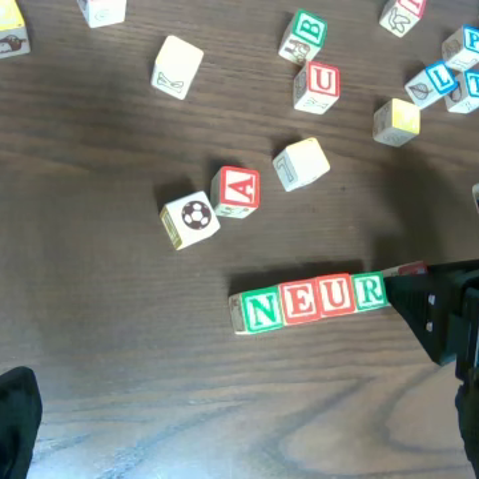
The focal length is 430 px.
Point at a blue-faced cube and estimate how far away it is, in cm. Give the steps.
Location: (471, 95)
Opposite edges: (459, 76), (475, 108)
Size in the image = sqrt((475 - 459)**2 + (108 - 76)**2) = 36 px
True size ~ 3.8 cm
Depth = focal length * true size / size in the image = 430 * 3.8 / 36 = 45.4 cm
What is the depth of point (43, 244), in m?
0.29
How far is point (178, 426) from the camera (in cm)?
29.8
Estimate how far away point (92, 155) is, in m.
0.32
